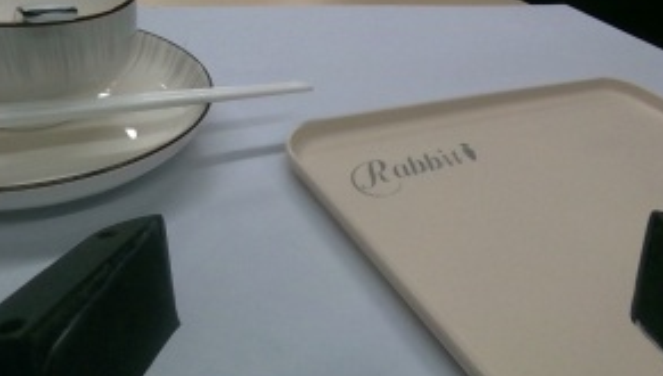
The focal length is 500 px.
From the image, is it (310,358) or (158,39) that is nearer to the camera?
(310,358)

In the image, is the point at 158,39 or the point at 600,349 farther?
the point at 158,39

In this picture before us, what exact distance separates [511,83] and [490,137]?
0.408 ft

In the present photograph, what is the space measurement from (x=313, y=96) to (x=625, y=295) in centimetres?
23.0

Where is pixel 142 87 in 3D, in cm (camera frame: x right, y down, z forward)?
(-10.9, -5.8, 29.3)

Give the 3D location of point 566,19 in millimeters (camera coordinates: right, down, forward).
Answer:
(319, -229, 662)

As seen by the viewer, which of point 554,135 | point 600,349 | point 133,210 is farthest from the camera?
point 554,135

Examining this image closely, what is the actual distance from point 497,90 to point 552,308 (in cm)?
24.8

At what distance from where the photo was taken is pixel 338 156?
0.969 feet

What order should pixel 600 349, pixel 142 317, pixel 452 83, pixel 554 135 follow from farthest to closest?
pixel 452 83, pixel 554 135, pixel 600 349, pixel 142 317

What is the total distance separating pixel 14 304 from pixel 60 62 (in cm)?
18.7

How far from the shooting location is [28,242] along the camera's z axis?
0.209m

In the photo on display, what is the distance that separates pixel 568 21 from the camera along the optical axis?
25.84 inches

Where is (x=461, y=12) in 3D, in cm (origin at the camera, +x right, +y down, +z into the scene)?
(15.7, -21.2, 59.4)

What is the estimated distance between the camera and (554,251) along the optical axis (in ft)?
0.845

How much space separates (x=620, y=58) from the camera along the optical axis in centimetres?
56.7

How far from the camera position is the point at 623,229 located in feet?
0.934

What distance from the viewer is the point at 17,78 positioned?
214 millimetres

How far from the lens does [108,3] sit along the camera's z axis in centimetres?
27.0

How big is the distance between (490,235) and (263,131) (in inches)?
5.84

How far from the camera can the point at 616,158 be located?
354mm

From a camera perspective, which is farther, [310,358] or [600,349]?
[600,349]

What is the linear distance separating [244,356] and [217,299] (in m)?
0.029
